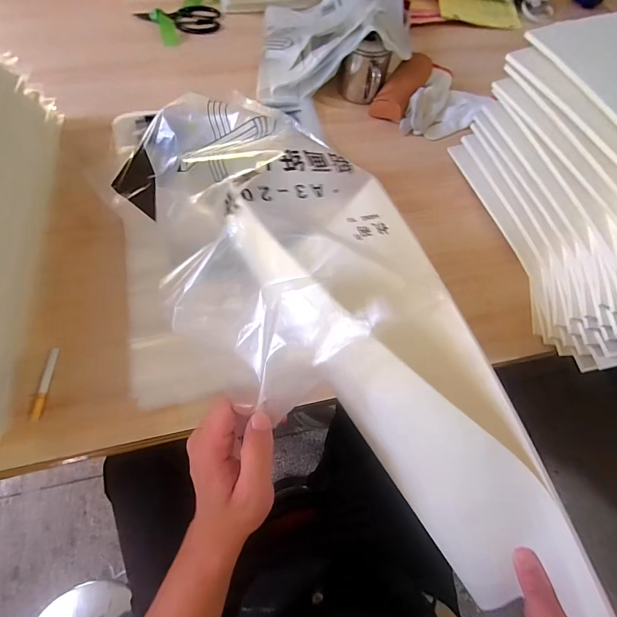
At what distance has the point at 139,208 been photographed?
438 millimetres

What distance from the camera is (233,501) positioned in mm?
234

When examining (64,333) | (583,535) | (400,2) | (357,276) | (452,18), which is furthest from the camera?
(583,535)

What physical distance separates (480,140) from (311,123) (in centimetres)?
28.4

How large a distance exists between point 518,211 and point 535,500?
1.310 feet

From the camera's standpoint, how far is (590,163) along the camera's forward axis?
1.266 feet

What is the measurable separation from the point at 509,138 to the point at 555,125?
0.08 metres

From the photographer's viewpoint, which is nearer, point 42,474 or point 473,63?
point 473,63

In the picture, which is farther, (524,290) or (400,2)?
(400,2)

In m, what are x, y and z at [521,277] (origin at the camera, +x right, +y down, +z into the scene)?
(0.304, -0.044, 0.483)

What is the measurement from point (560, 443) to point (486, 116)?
1.27 m

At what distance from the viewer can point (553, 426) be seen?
128.0cm

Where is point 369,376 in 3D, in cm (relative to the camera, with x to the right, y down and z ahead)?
(4.9, 5.5, 27.2)

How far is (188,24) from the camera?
69.9 centimetres

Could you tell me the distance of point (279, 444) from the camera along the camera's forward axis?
3.575 feet

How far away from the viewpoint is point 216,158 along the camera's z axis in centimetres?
37.5

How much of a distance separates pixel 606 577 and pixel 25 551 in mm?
1668

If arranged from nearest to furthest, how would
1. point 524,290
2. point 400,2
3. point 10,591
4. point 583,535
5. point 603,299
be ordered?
point 603,299 < point 524,290 < point 400,2 < point 10,591 < point 583,535

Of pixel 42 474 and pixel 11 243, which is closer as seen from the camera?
pixel 11 243

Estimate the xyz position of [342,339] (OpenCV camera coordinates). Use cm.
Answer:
(2.4, 2.2, 23.9)

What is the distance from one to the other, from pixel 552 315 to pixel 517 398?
109.2 centimetres

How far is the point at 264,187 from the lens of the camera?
286 millimetres

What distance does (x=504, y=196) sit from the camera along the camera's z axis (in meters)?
0.52
